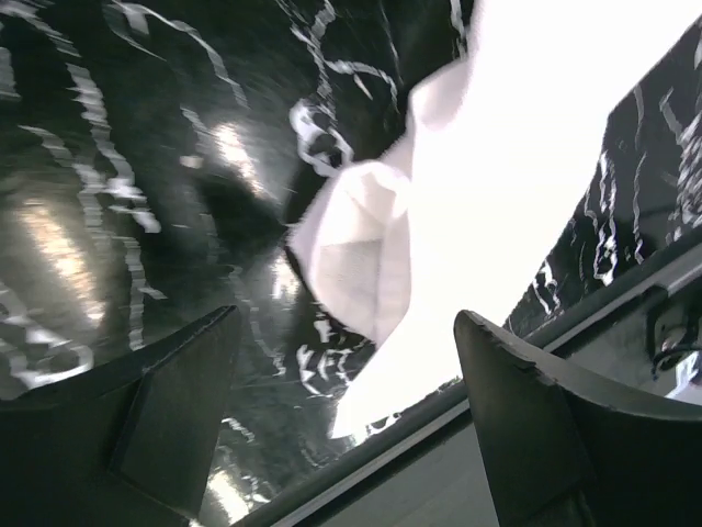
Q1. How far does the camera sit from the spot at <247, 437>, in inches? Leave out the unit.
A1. 9.4

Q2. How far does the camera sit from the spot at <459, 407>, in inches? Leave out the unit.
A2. 11.9

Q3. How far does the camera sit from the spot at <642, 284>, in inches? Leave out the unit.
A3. 14.1

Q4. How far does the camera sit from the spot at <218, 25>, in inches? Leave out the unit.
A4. 7.1

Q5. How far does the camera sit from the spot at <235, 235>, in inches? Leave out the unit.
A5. 8.1

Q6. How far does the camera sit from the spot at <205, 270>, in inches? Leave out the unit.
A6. 8.0

